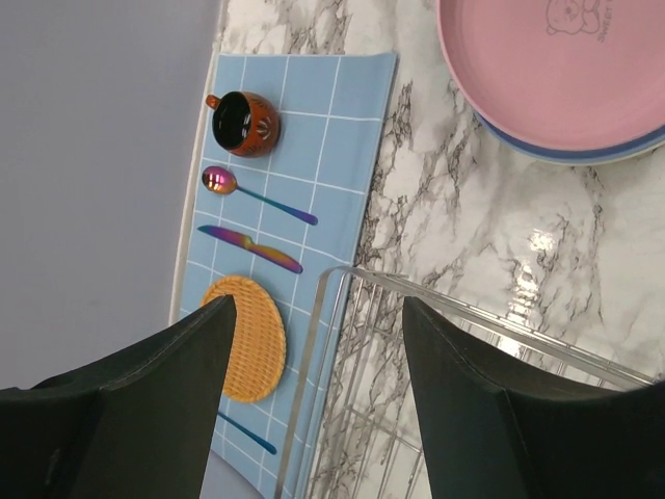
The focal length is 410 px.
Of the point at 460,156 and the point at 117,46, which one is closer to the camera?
the point at 460,156

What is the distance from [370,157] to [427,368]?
0.376m

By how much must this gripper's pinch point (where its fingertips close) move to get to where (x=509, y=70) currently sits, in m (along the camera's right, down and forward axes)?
(0.137, -0.156, 0.152)

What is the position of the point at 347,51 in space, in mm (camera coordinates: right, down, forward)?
(15, -241, 480)

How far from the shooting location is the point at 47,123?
0.480 metres

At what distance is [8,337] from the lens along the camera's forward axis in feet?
1.701

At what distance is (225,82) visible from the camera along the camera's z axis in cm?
59.8

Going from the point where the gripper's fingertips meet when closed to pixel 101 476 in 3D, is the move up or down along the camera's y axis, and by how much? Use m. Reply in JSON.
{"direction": "down", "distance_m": 0.019}

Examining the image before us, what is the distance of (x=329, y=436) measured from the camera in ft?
1.690

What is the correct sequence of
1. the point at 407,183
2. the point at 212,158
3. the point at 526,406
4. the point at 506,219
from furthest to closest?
the point at 212,158 → the point at 407,183 → the point at 506,219 → the point at 526,406

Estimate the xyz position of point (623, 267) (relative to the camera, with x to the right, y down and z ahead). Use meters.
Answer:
(0.242, 0.011, 0.337)

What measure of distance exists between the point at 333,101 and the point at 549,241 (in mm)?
291

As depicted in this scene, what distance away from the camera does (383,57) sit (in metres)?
0.451

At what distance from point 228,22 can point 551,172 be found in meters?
0.499

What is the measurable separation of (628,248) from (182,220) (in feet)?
1.989

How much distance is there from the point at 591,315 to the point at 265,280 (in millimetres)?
386

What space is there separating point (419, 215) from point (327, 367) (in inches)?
8.65

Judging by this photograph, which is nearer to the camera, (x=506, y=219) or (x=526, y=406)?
(x=526, y=406)

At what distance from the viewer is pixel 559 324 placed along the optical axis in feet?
1.201

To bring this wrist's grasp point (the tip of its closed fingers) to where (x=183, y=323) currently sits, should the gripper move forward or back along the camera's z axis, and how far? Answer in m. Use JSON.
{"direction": "back", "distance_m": 0.035}

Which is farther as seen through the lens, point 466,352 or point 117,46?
point 117,46

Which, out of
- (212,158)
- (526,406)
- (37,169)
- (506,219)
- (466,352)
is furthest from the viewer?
(212,158)

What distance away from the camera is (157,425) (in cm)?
8.6

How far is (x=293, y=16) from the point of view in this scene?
0.524 m

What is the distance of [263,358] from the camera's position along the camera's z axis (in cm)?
55.8

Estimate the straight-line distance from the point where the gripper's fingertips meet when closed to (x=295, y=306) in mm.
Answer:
393

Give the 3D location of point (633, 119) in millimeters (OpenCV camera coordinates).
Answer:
(205, -93, 276)
